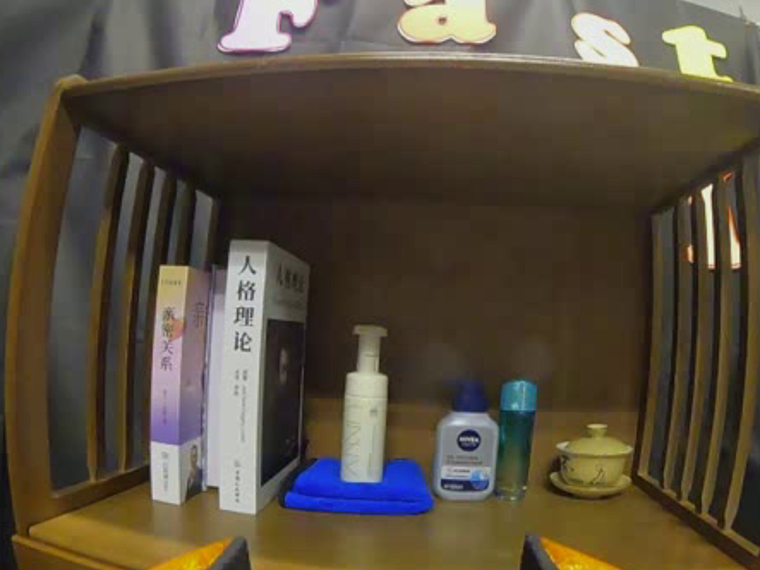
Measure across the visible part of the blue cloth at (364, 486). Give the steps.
Real size ≈ 12.5 cm
Edges: (289, 486), (426, 486)
Apparent size = 426 - 289 = 137 px
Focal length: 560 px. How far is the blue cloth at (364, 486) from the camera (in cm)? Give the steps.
Distance from the camera = focal length × real size / apparent size = 560 × 12.5 / 137 = 51.1 cm
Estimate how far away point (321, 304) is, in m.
0.658
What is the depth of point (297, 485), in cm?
48.3
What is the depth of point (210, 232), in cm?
65.2
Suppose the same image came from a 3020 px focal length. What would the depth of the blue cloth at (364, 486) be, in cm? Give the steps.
Distance from the camera = focal length × real size / apparent size = 3020 × 12.5 / 137 = 275.5 cm
